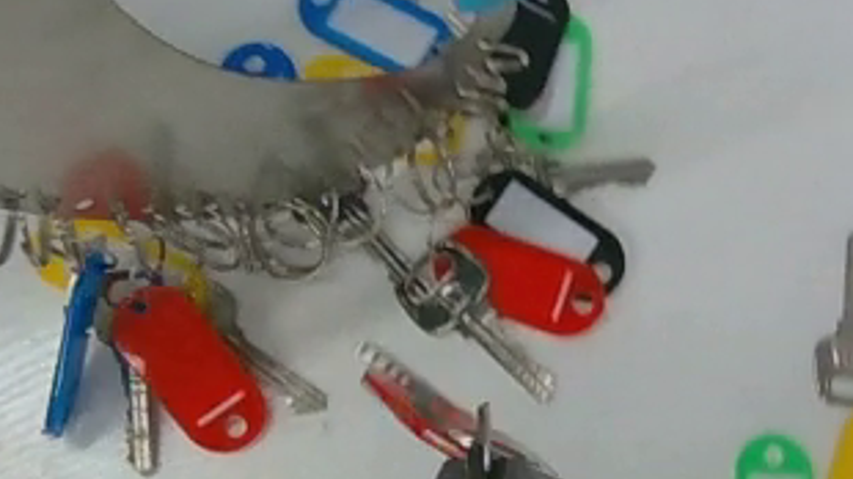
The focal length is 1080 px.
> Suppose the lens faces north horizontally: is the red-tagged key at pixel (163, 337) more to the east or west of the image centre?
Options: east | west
west
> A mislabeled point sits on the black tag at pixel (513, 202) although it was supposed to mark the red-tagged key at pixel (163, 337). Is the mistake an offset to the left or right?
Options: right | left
right
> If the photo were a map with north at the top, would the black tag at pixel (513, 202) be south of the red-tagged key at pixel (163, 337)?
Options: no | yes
no
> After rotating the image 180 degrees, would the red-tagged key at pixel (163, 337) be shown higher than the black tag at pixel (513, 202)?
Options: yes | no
yes
